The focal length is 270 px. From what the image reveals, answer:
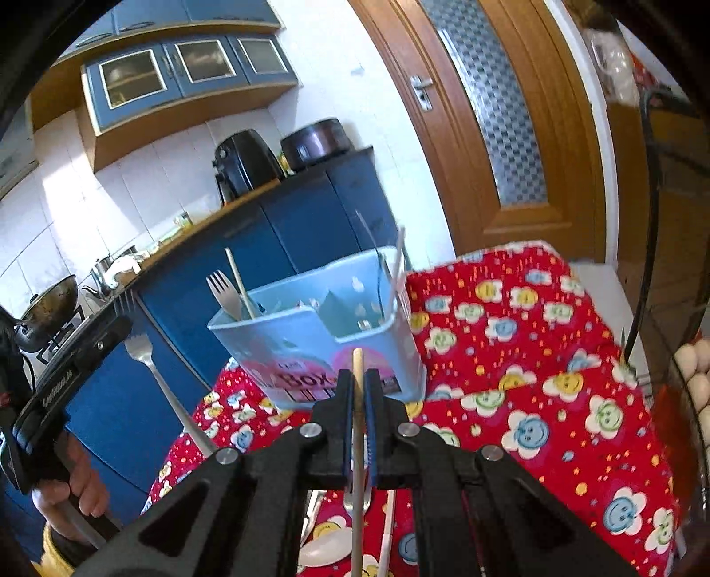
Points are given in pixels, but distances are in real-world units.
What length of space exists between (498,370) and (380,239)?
46.10 inches

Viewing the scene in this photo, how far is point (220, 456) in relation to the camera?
0.060m

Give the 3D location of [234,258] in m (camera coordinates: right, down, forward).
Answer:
(-0.343, -0.143, 0.710)

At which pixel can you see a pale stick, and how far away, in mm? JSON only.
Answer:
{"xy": [239, 283], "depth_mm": 290}

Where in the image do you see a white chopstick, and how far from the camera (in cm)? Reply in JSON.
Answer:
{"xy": [386, 532], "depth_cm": 14.8}

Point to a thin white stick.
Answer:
(397,262)

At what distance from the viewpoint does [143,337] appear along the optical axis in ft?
0.602

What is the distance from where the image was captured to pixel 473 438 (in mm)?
185

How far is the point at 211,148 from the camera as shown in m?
1.050

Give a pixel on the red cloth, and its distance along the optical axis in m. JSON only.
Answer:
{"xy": [554, 354], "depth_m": 0.213}

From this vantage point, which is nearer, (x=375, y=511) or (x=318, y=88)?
(x=375, y=511)

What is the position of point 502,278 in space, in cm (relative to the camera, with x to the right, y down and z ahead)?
(20.1, -4.1, 33.6)

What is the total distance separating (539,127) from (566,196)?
13.48 inches

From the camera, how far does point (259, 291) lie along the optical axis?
0.940 ft

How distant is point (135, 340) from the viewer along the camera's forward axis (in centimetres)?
17.7

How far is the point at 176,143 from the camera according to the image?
2.937 ft

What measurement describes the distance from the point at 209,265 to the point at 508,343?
0.693 metres

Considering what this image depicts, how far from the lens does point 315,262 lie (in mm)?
974

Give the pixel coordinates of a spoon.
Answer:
(328, 544)

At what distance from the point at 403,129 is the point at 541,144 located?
0.658 metres

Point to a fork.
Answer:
(155,377)

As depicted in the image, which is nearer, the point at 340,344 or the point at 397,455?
the point at 397,455

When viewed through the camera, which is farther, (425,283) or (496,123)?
(496,123)
